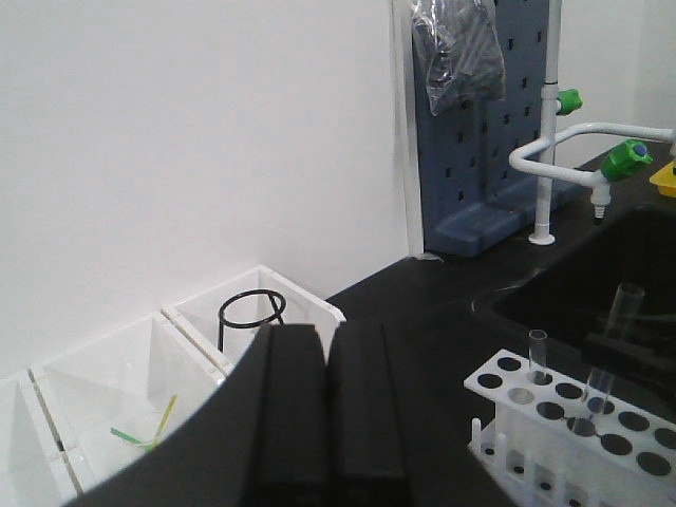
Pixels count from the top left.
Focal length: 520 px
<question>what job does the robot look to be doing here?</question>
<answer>It looks like a lab task handling clear tubes in a white rack, though the exact step isn't clear.</answer>
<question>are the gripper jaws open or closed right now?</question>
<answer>The dark jaws at the bottom look closed or nearly closed, with only a thin gap between them.</answer>
<question>Which is farther out, the surface at (659, 88) or the surface at (469, 135)? Answer in a sentence.</question>
<answer>The surface at (659, 88) is the farther one.</answer>
<question>Under 10 in from the camera, the rack near (565, 428)? (yes/no)</question>
<answer>no</answer>
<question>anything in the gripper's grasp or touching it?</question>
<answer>nothing that I can see</answer>
